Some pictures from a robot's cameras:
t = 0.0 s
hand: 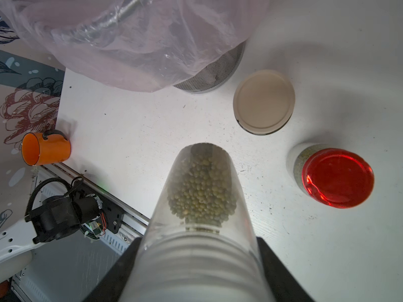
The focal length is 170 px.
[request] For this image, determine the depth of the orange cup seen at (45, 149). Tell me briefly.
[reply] 0.455 meters from the camera.
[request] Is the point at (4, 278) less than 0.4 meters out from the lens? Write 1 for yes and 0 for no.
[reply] 0
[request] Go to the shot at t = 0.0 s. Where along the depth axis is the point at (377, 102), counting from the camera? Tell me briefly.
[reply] 0.284 meters.
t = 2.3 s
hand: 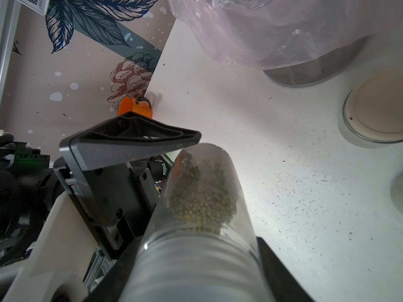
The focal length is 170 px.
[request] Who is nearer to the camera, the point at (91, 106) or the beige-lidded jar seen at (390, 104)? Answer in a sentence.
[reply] That would be the beige-lidded jar seen at (390, 104).
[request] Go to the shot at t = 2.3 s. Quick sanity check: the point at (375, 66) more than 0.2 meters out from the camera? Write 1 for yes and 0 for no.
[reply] 1
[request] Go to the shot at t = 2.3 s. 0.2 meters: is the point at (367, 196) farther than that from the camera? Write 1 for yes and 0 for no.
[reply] 1
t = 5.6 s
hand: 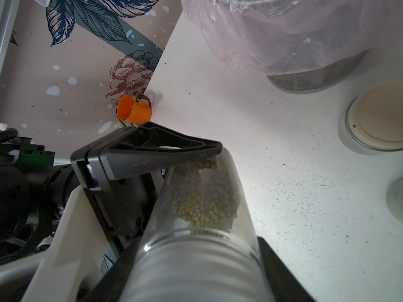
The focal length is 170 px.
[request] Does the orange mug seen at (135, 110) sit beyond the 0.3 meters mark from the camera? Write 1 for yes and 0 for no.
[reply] 1
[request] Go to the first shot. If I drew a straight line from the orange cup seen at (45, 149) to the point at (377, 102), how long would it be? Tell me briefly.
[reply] About 0.740 meters, straight-line.
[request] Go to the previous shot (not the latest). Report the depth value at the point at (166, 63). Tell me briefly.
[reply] Close to 0.590 meters.
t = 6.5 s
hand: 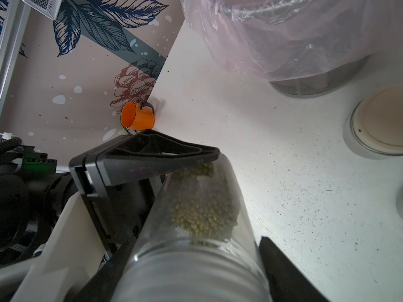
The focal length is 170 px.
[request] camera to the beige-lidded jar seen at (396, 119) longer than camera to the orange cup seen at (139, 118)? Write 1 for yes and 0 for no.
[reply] 0
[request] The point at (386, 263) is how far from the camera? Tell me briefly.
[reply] 0.280 meters from the camera.
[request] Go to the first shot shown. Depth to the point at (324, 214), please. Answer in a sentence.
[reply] It's 0.317 meters away.
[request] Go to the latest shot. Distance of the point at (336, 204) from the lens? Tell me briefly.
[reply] Close to 0.319 meters.
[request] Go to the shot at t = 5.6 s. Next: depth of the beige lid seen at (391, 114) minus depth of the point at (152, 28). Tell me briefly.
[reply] Close to -0.387 meters.
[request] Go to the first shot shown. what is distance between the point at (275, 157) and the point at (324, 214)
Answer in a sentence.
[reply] It comes to 0.127 meters.
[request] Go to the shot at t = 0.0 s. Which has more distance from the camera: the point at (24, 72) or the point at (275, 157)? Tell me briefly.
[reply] Farther: the point at (24, 72)
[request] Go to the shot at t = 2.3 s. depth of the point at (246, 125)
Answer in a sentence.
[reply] The point at (246, 125) sits about 0.414 meters away.
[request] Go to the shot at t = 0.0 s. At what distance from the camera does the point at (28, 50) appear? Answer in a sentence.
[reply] I'd say 0.477 meters.
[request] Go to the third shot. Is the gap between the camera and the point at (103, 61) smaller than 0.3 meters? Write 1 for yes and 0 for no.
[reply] 0
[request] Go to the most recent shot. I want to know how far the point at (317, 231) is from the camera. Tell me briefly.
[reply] Roughly 0.331 meters.
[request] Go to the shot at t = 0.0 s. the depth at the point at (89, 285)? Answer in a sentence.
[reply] That's 0.526 meters.
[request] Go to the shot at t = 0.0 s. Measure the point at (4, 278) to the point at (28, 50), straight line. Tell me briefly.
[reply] Around 0.730 meters.
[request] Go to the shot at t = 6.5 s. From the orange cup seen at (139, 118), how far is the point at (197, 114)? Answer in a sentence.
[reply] The distance is about 0.197 meters.
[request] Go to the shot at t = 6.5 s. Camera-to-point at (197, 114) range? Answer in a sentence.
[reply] That's 0.512 meters.
